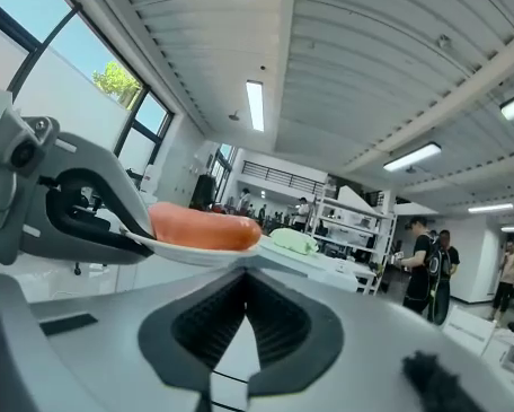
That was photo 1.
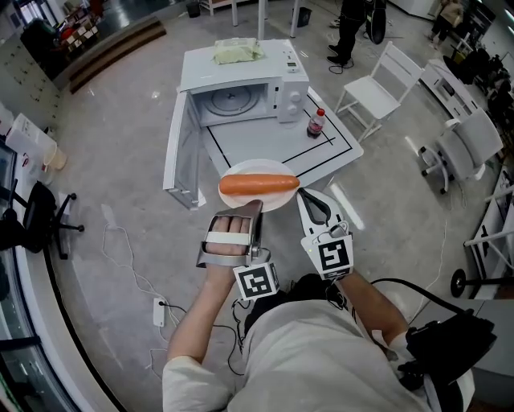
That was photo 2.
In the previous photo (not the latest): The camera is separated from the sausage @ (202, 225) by 0.11 metres.
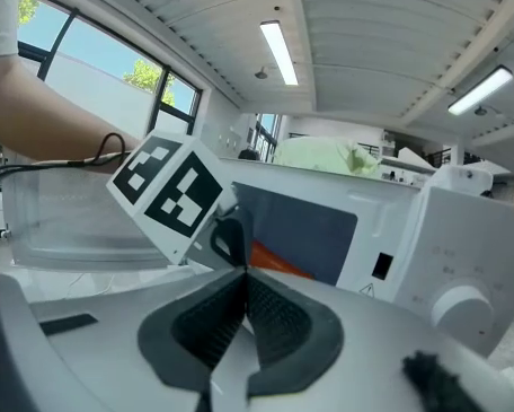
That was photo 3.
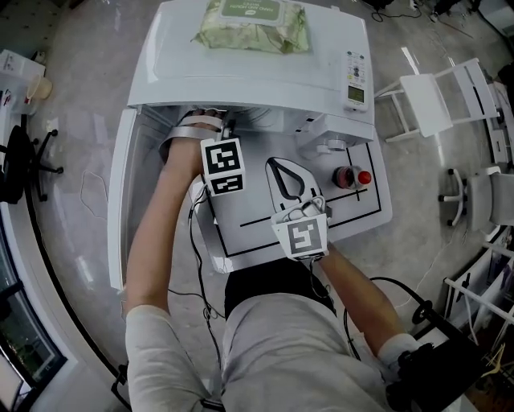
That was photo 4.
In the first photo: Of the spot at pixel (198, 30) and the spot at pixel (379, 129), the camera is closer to the spot at pixel (198, 30).
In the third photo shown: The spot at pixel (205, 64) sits 2.21 metres from the camera.
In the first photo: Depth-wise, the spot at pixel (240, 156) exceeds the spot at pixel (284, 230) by 3.44 metres.
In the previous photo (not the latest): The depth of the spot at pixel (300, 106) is 2.97 metres.
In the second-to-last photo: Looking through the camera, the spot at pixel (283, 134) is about 3.85 metres away.
